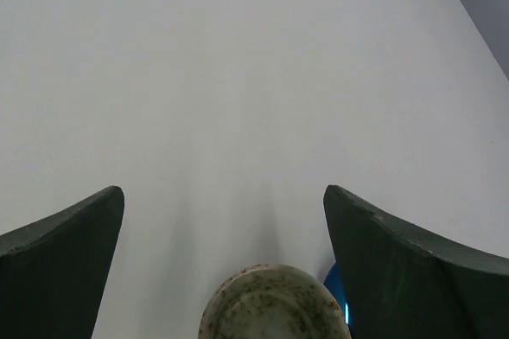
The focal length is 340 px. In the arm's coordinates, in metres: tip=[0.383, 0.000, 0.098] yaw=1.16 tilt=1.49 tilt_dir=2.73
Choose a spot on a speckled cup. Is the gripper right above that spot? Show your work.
Speckled cup: at (271, 308)
Where the gripper would land: (223, 255)
Error right in the image ≈ 0.027 m
Error up in the image ≈ -0.032 m
Image right, in the arm's axes = (cos(yaw), sin(yaw)) = (cos(1.16), sin(1.16)) = (0.399, 0.917)
Image up, in the arm's axes = (-sin(yaw), cos(yaw)) = (-0.917, 0.399)
Move = error right · image right + error up · image up = 0.027 · (0.399, 0.917) + (-0.032) · (-0.917, 0.399) = (0.040, 0.012) m
Target = tip + move = (0.383, 0.000) + (0.040, 0.012) = (0.423, 0.012) m
Distance to move = √(0.040² + 0.012²) = 0.042 m
Lined up (within 0.02 m)? 0.042 ≥ 0.02, so no
